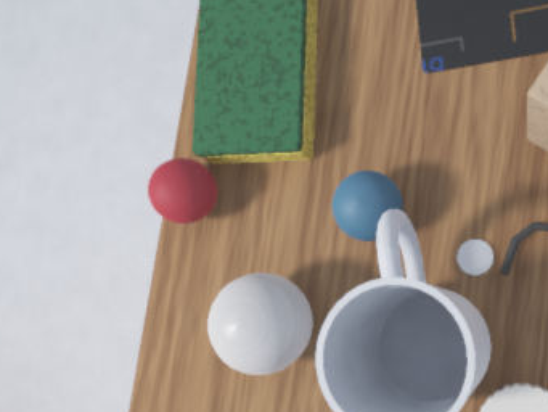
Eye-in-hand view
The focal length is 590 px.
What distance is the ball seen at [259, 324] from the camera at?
Approx. 30.6 centimeters

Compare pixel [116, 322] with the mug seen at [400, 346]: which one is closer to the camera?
The mug seen at [400, 346]

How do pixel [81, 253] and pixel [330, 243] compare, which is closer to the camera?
Pixel [330, 243]

